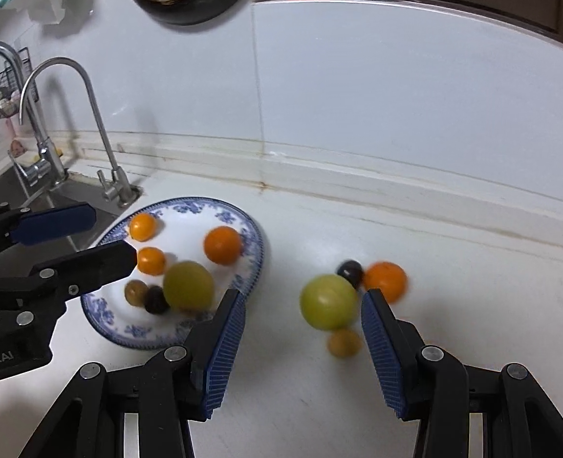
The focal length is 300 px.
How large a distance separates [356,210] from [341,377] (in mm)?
215

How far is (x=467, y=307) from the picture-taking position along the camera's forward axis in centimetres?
25.2

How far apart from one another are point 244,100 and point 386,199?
223mm

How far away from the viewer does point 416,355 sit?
0.074 meters

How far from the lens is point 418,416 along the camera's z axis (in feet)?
0.205

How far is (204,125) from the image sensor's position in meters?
0.416

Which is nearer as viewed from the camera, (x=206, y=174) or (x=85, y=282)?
(x=85, y=282)

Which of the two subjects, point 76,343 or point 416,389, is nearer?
point 416,389

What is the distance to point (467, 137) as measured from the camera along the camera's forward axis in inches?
11.04

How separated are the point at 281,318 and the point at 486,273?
23.0 cm

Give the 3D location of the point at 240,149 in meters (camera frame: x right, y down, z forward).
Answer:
(-0.060, -0.112, 0.417)

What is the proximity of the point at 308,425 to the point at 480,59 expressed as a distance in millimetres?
367

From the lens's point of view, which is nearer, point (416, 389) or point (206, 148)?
point (416, 389)

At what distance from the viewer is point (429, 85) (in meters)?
0.264

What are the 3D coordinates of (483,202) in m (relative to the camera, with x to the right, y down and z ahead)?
(0.243, -0.030, 0.305)

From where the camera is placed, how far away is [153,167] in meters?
0.493

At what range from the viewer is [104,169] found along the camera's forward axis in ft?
1.720
